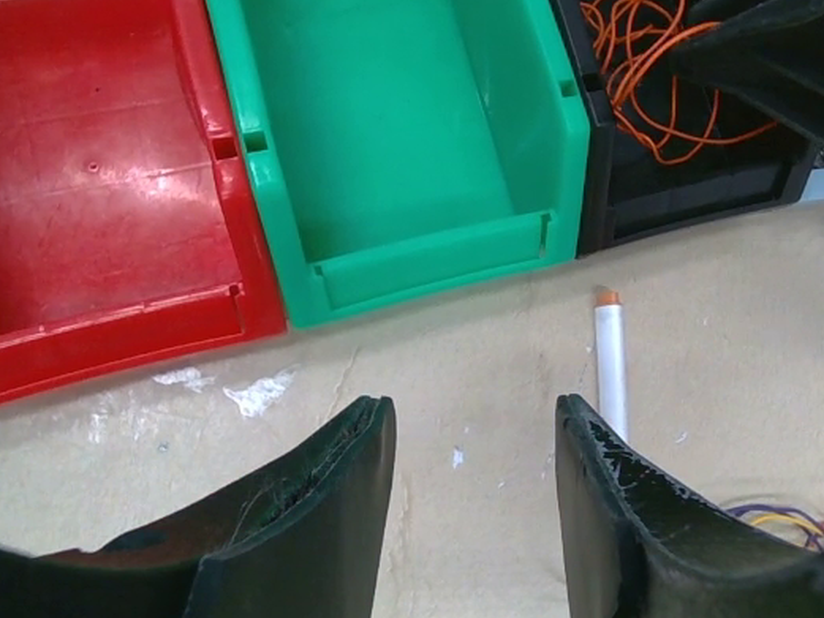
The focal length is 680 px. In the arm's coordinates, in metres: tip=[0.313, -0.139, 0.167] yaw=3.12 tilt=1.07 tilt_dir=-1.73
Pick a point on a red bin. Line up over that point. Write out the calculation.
Red bin: at (65, 147)
Spot straight below the gripper: (401, 429)
Gap right in the picture ~ -0.142 m
Gap up in the picture ~ 0.111 m
Picture right, in the arm's axes = (cos(yaw), sin(yaw)) = (cos(3.12), sin(3.12)) = (-1.000, 0.022)
Picture up, in the arm's axes = (-sin(yaw), cos(yaw)) = (-0.022, -1.000)
Move = gap right * picture right + gap up * picture up = -0.142 * (-1.000, 0.022) + 0.111 * (-0.022, -1.000) = (0.140, -0.114) m
Target = tip + move = (0.313, -0.139) + (0.140, -0.114) = (0.453, -0.253) m
Length of the move = sqrt(0.140**2 + (-0.114)**2) = 0.181 m
Lined up already (within 0.02 m)? 0.181 >= 0.02, so no
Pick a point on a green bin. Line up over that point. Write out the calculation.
Green bin: at (381, 100)
Spot straight below the gripper: (401, 429)
Gap right in the picture ~ -0.016 m
Gap up in the picture ~ 0.149 m
Picture right, in the arm's axes = (cos(yaw), sin(yaw)) = (cos(3.12), sin(3.12)) = (-1.000, 0.022)
Picture up, in the arm's axes = (-sin(yaw), cos(yaw)) = (-0.022, -1.000)
Move = gap right * picture right + gap up * picture up = -0.016 * (-1.000, 0.022) + 0.149 * (-0.022, -1.000) = (0.013, -0.149) m
Target = tip + move = (0.313, -0.139) + (0.013, -0.149) = (0.326, -0.288) m
Length of the move = sqrt(0.013**2 + (-0.149)**2) = 0.150 m
Lined up already (within 0.02 m)? 0.150 >= 0.02, so no
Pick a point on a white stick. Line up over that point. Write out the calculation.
White stick: at (611, 361)
Spot straight below the gripper: (401, 429)
Gap right in the picture ~ 0.093 m
Gap up in the picture ~ 0.032 m
Picture right, in the arm's axes = (cos(yaw), sin(yaw)) = (cos(3.12), sin(3.12)) = (-1.000, 0.022)
Picture up, in the arm's axes = (-sin(yaw), cos(yaw)) = (-0.022, -1.000)
Move = gap right * picture right + gap up * picture up = 0.093 * (-1.000, 0.022) + 0.032 * (-0.022, -1.000) = (-0.094, -0.030) m
Target = tip + move = (0.313, -0.139) + (-0.094, -0.030) = (0.219, -0.169) m
Length of the move = sqrt((-0.094)**2 + (-0.030)**2) = 0.099 m
Lined up already (within 0.02 m)? 0.099 >= 0.02, so no
